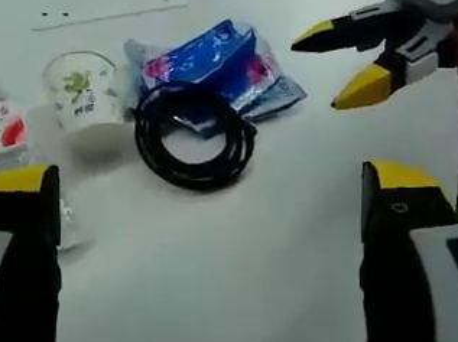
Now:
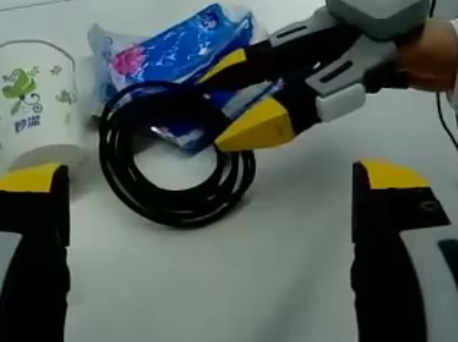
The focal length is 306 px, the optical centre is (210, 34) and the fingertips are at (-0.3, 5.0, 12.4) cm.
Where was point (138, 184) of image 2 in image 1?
[165, 157]
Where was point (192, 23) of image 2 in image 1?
[209, 36]
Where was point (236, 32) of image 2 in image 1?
[242, 43]
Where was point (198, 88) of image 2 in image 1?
[211, 87]
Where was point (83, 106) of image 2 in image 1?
[122, 100]
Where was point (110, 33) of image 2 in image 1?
[142, 45]
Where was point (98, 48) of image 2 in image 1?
[133, 57]
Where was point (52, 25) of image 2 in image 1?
[94, 39]
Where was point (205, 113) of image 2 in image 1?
[217, 106]
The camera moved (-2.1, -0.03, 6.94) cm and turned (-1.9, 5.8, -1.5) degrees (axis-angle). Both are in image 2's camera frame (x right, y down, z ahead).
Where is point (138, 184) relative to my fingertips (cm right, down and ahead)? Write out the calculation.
Same point in image 1: (165, 157)
Lens distortion: too large to triangulate
Estimated depth: about 17.6 cm
Right of the camera: about -4.7 cm
Down from the camera: about 9.7 cm
Offset = (right, down, depth) - fingertips = (-4.7, 9.7, 17.6) - (-0.3, 5.0, 12.4) = (-4.4, 4.7, 5.2) cm
Would closing now pinch that exact spot? no
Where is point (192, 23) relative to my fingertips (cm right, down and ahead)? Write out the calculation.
Same point in image 1: (209, 36)
Lens distortion: small
With the camera's turn undone = (209, 36) rotated by (1.9, -5.8, 1.5) degrees = (178, 25)
Shift in x = 178 - 192 = -14 px
Pixels from centre = 178 - 210 = -32 px
Depth = (focal length * move right - pixels from centre * move ahead) / shift = (306 * (-2.1) - (-32) * 6.94) / (-14) = (-642.6 - (-222.08)) / (-14) = -420.52 / (-14) = 30.0 cm
Right of the camera = (x - centre x) * depth / focal length = (192 - 210) * 30.0 / 306 = -1.8 cm
Down from the camera = (y - centre y) * depth / focal length = (23 - 34) * 30.0 / 306 = -1.1 cm
Offset = (right, down, depth) - fingertips = (-1.8, -1.1, 30.0) - (-0.3, 5.0, 12.4) = (-1.5, -6.1, 17.6) cm
Would closing now pinch that exact spot? no
